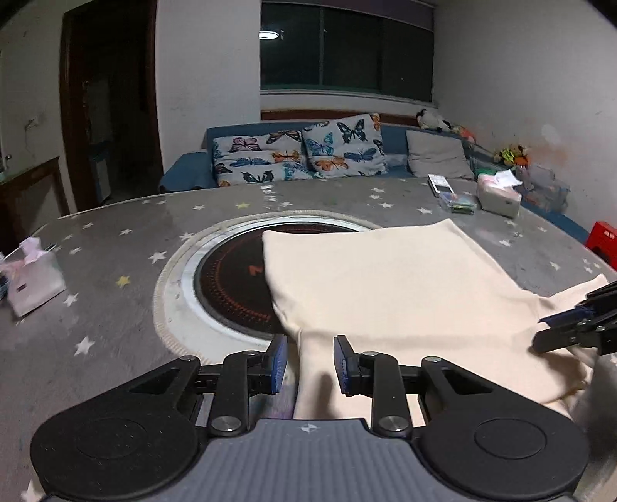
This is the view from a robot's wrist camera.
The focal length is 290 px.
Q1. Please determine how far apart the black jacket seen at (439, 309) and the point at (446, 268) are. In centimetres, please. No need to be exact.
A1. no black jacket visible

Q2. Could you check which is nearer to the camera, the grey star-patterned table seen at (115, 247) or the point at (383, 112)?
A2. the grey star-patterned table seen at (115, 247)

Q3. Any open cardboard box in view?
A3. no

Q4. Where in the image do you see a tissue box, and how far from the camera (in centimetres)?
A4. (499, 195), 48 centimeters

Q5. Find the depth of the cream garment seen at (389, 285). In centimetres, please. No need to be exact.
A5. 28 centimeters

